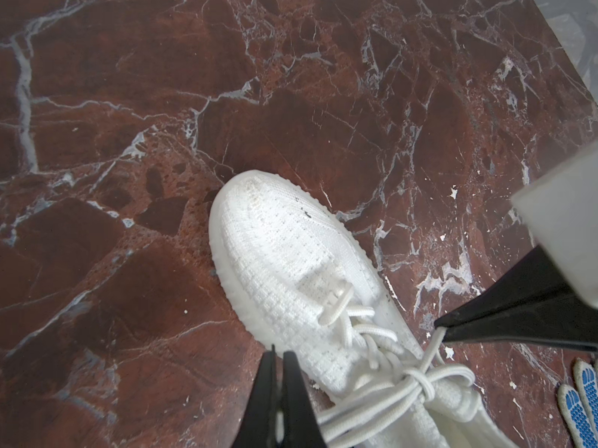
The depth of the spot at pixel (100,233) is 5.5 in.
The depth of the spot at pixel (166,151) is 6.4 in.
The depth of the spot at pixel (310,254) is 6.3 in.
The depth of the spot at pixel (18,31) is 5.6 in.
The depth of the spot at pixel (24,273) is 4.8 in.
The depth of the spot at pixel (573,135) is 15.8 in.
